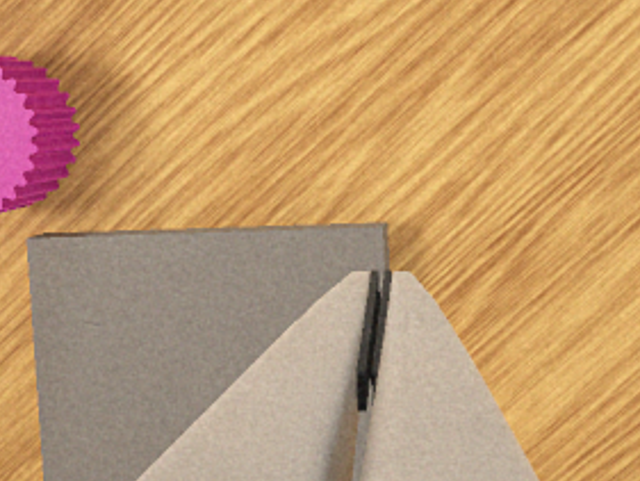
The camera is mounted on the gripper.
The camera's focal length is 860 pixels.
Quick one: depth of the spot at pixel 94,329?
Its depth is about 22.0 cm.
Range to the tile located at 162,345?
I'd estimate 21.6 cm.
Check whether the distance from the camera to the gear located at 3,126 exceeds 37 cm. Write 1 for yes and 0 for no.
0
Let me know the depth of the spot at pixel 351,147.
20.4 cm, roughly.
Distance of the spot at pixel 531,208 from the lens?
About 19.7 cm.
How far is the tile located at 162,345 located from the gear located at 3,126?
Looks like 6.1 cm.
